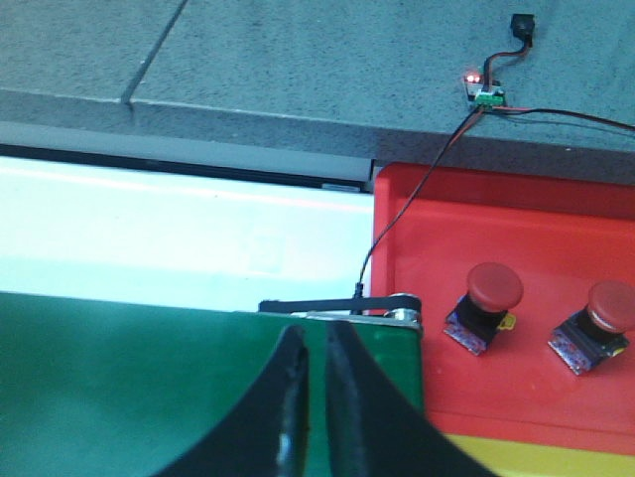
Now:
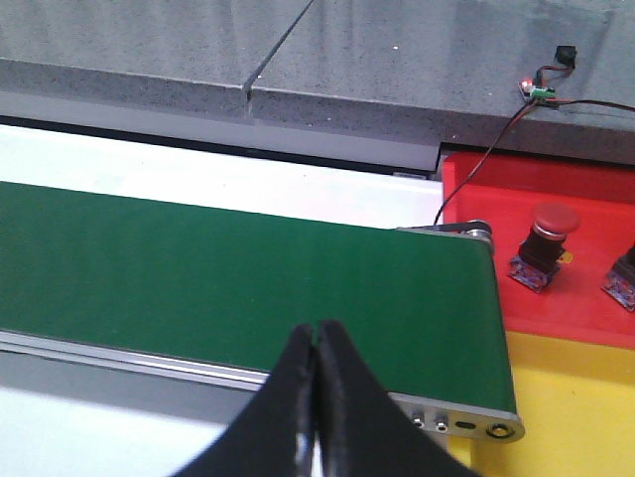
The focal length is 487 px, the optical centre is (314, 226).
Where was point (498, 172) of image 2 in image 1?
[439, 187]
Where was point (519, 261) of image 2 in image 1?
[455, 322]
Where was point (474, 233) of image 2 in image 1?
[400, 314]
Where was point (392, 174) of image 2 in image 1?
[320, 186]
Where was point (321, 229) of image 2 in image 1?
[213, 326]
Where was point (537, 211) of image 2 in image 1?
[472, 279]
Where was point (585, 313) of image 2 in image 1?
[528, 380]
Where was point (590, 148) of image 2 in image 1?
[543, 165]
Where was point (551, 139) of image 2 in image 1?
[497, 156]
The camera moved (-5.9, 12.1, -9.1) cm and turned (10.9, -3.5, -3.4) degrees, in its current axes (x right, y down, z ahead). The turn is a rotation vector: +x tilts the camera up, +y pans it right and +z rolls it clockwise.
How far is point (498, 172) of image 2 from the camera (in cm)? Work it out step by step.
Match in image 1: (439, 187)
Lens distortion: small
Corrected for the turn = (439, 187) rotated by (-10.9, 3.5, 3.4) degrees = (471, 289)
Disparity in y = 289 - 172 = 117 px
Pixels from centre = 289 - 226 = 63 px
Depth = (focal length * move down - pixels from centre * move ahead) / disparity = (487 * 12.1 - 63 * (-9.1)) / 117 = (5892.7 - (-573.3)) / 117 = 6466 / 117 = 55.3 cm
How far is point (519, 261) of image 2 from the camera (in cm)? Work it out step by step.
Match in image 1: (455, 322)
Lens distortion: small
Corrected for the turn = (455, 322) rotated by (-10.9, 3.5, 3.4) degrees = (488, 436)
Disparity in y = 436 - 261 = 175 px
Pixels from centre = 436 - 226 = 210 px
Depth = (focal length * move down - pixels from centre * move ahead) / disparity = (487 * 12.1 - 210 * (-9.1)) / 175 = (5892.7 - (-1911)) / 175 = 7803.7 / 175 = 44.6 cm
